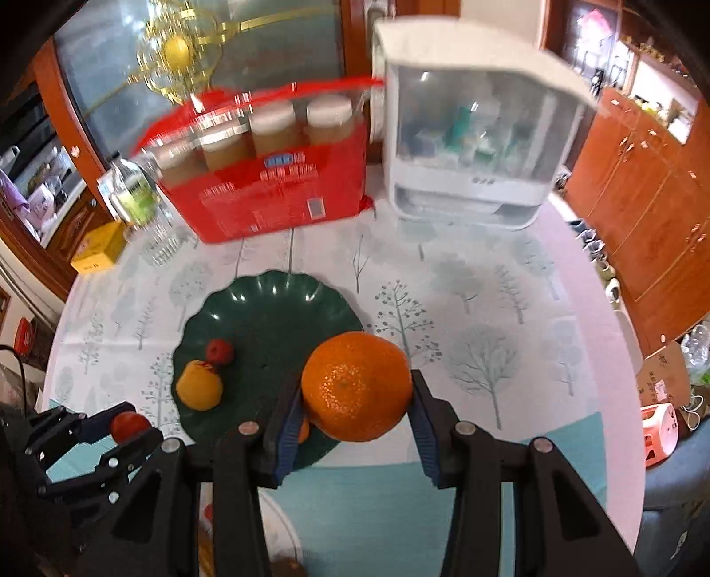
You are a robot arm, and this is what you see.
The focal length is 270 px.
camera range to the point at (509, 295) ... 12.9 inches
the point at (412, 134) depth ... 10.8 inches
the point at (388, 141) range from camera ... 11.6 inches
range delta the point at (425, 296) minus the point at (433, 464) ... 10.4 inches
distance between the point at (433, 464) and the point at (412, 134) ... 13.0 inches
the point at (258, 149) z-depth ... 10.7 inches
distance camera to the point at (466, 402) ... 10.5 inches
